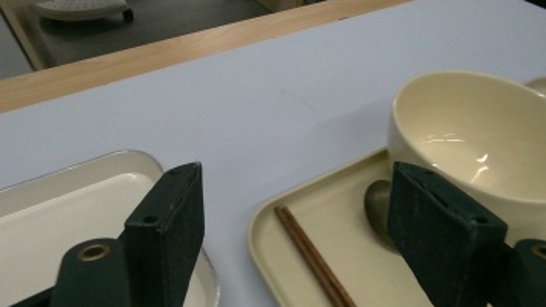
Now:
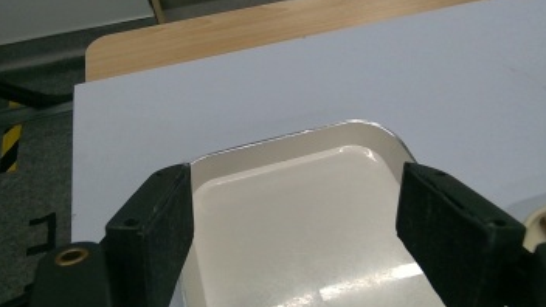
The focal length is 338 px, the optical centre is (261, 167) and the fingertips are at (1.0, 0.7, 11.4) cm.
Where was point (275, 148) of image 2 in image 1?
[42, 186]
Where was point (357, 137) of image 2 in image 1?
[129, 165]
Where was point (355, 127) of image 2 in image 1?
[124, 157]
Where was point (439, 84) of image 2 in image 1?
[218, 110]
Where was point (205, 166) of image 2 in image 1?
out of view
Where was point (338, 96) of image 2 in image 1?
[125, 132]
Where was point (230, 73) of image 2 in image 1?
[23, 125]
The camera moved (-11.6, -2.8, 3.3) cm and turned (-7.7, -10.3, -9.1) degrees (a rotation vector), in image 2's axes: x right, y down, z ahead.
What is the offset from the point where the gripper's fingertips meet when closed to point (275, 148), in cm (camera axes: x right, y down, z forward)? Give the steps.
Same point in image 1: (42, 186)
Lens distortion: small
With the camera's turn undone = (42, 186) rotated by (7.7, 10.3, 9.1) degrees = (122, 113)
Shift in x = 122 − 275 = -153 px
Pixels from centre = 122 − 261 = -139 px
Depth = (focal length × move right − pixels from centre × move ahead) ÷ shift = (338 × (-11.6) − (-139) × 3.3) ÷ (-153) = (-3920.8 − (-458.7)) ÷ (-153) = -3462.1 ÷ (-153) = 22.6 cm
Right of the camera = (x − centre x) × depth ÷ focal length = (275 − 261) × 22.6 ÷ 338 = 0.9 cm
Down from the camera = (y − centre y) × depth ÷ focal length = (148 − 167) × 22.6 ÷ 338 = -1.3 cm
From the fingertips = (right, down, depth) − fingertips = (0.9, -1.3, 22.6) − (1.0, 0.7, 11.4) = (-0.1, -2.0, 11.2) cm
Between the fingers? no
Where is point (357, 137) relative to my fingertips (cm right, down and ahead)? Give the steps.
Same point in image 1: (129, 165)
Lens distortion: small
With the camera's turn undone = (129, 165) rotated by (7.7, 10.3, 9.1) degrees = (199, 105)
Shift in x = 199 − 357 = -158 px
Pixels from centre = 199 − 261 = -62 px
Depth = (focal length × move right − pixels from centre × move ahead) ÷ shift = (338 × (-11.6) − (-62) × 3.3) ÷ (-158) = (-3920.8 − (-204.6)) ÷ (-158) = -3716.2 ÷ (-158) = 23.5 cm
Right of the camera = (x − centre x) × depth ÷ focal length = (357 − 261) × 23.5 ÷ 338 = 6.7 cm
Down from the camera = (y − centre y) × depth ÷ focal length = (137 − 167) × 23.5 ÷ 338 = -2.1 cm
From the fingertips = (right, down, depth) − fingertips = (6.7, -2.1, 23.5) − (1.0, 0.7, 11.4) = (5.7, -2.8, 12.1) cm
Between the fingers? no
